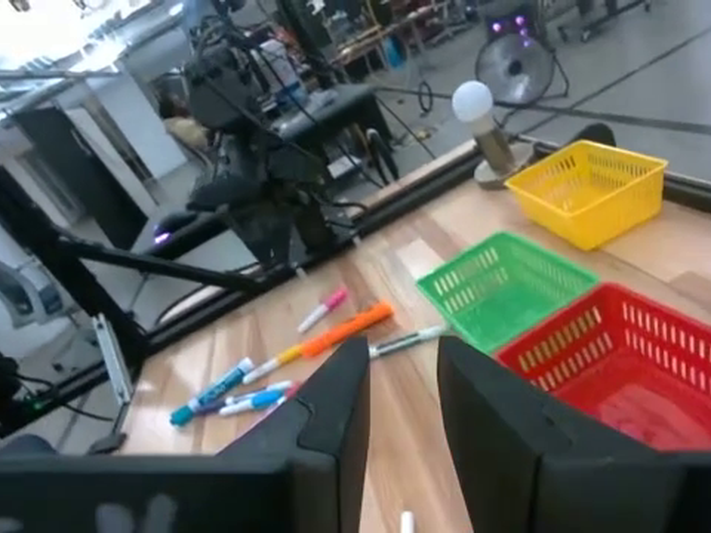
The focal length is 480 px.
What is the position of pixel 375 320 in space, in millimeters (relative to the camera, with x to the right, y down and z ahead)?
(24, 65, 576)

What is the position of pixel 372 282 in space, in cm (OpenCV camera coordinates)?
(2.4, 2.2, 67.1)

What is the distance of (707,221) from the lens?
459mm

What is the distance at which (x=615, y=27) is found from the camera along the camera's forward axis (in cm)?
400.1

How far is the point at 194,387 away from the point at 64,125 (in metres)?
4.387

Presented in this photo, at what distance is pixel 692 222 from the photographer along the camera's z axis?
0.467 meters

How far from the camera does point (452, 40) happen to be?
467.8 centimetres

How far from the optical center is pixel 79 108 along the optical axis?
4.241m

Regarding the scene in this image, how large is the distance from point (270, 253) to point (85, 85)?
14.896 ft

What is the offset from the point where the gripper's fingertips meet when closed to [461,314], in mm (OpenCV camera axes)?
(102, 32, 403)

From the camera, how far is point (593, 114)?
9.720 ft

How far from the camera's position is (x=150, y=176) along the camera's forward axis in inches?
179.27

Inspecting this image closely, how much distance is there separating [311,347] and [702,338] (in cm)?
39.8

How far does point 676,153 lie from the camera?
219.9 centimetres

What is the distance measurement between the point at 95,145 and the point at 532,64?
149.14 inches

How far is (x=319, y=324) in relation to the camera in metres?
0.643

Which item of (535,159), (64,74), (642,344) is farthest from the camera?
(64,74)

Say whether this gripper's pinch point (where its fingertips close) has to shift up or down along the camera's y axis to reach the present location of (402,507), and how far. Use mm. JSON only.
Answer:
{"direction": "down", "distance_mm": 162}

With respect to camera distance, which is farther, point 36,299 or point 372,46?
point 372,46

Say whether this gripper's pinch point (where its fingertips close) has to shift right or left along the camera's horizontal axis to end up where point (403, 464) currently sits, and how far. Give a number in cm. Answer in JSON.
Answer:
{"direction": "right", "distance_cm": 2.9}

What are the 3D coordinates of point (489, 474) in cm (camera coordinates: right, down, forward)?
(2.1, 3.2, 7.4)

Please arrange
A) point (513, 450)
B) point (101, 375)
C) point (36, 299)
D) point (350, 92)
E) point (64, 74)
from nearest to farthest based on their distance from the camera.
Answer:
point (513, 450), point (101, 375), point (350, 92), point (36, 299), point (64, 74)

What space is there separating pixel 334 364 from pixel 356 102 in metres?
1.209

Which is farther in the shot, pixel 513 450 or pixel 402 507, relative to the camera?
pixel 402 507

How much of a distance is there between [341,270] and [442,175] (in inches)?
10.23

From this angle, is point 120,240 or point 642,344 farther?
point 120,240

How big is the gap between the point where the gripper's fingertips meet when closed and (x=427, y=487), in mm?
298
